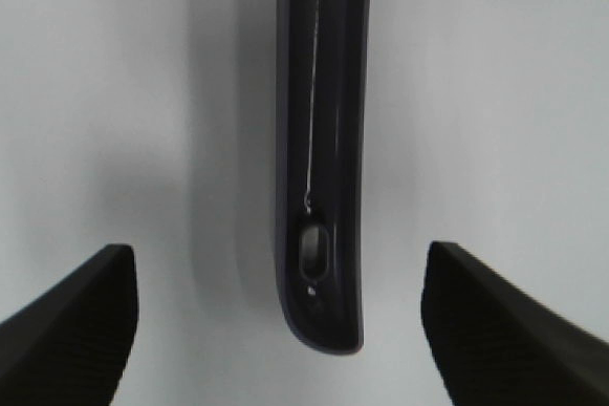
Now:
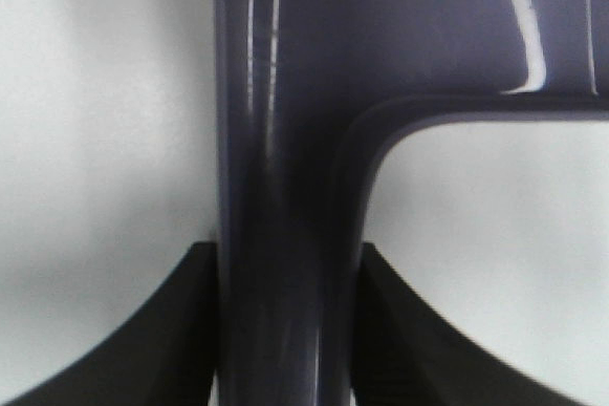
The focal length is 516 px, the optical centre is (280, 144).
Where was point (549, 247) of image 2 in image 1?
[487, 65]
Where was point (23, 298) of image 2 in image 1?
[144, 53]
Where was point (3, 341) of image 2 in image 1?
[126, 82]
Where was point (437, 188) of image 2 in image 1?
[418, 14]
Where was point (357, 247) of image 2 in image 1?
on the gripper
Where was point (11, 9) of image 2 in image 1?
out of view
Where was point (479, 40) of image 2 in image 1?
out of view
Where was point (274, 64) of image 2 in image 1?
out of view
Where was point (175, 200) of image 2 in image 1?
out of view
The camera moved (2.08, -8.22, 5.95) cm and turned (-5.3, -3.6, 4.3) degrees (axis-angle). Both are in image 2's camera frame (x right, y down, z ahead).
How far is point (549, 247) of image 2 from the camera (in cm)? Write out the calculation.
In image 1: (487, 65)
Lens distortion: small
Corrected for the turn = (487, 65) rotated by (5.3, 3.6, -4.3) degrees = (522, -5)
Shift in y = -5 - 247 = -252 px
Pixels from centre = -5 - 144 = -149 px
Depth = (focal length × move down - pixels from centre × move ahead) / shift = (516 × (-8.22) - (-149) × 5.95) / (-252) = (-4241.52 - (-886.55)) / (-252) = -3354.97 / (-252) = 13.3 cm
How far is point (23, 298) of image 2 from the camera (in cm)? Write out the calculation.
In image 1: (144, 53)
Lens distortion: small
Corrected for the turn = (144, 53) rotated by (5.3, 3.6, -4.3) degrees = (168, 14)
Shift in y = 14 - 298 = -284 px
Pixels from centre = 14 - 144 = -130 px
Depth = (focal length × move down - pixels from centre × move ahead) / shift = (516 × (-8.22) - (-130) × 5.95) / (-284) = (-4241.52 - (-773.5)) / (-284) = -3468.02 / (-284) = 12.2 cm
